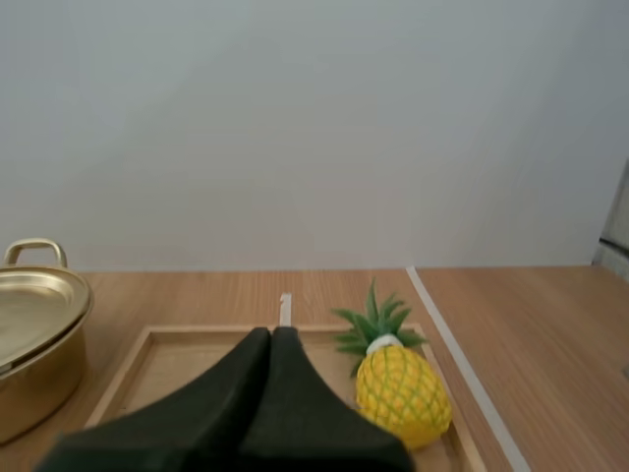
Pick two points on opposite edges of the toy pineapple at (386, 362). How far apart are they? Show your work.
Real size ≈ 10.7 cm
Edge pixels: (366, 312), (420, 447)
Size in pixels = √((420 − 366)² + (447 − 312)²) = 145 px
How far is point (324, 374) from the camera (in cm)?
32.4
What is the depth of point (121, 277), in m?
0.483
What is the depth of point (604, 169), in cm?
47.2
